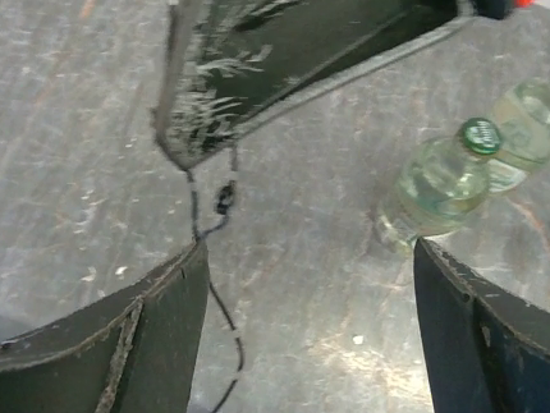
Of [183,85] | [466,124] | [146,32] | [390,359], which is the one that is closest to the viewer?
[183,85]

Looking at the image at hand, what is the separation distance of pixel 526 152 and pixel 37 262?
0.401 metres

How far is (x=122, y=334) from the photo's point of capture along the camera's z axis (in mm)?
88

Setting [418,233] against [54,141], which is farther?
[54,141]

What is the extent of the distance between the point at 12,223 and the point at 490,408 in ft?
1.434

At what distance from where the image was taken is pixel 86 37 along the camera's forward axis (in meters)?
0.515

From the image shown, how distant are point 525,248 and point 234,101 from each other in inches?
16.32

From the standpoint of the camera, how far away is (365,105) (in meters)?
0.502

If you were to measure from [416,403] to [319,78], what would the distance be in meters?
0.346

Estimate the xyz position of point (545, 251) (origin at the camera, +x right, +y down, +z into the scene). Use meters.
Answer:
(0.254, 0.042, 0.451)

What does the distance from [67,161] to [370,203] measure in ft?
0.904

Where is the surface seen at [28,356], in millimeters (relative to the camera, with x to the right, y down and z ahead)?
(-32, 20, 70)

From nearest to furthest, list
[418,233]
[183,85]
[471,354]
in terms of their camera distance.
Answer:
[471,354] → [183,85] → [418,233]

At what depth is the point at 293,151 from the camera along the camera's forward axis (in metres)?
0.477

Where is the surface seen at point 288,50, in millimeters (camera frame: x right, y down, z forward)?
(3, -38, 120)

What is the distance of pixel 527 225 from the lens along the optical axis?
460 mm

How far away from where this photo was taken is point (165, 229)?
0.440m

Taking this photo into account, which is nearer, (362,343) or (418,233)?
(418,233)

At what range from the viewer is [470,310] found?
0.094 metres

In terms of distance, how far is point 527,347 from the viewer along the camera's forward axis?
2.83 inches

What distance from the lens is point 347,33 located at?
0.123 metres

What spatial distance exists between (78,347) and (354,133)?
0.436 metres

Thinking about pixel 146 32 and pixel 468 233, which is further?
pixel 146 32
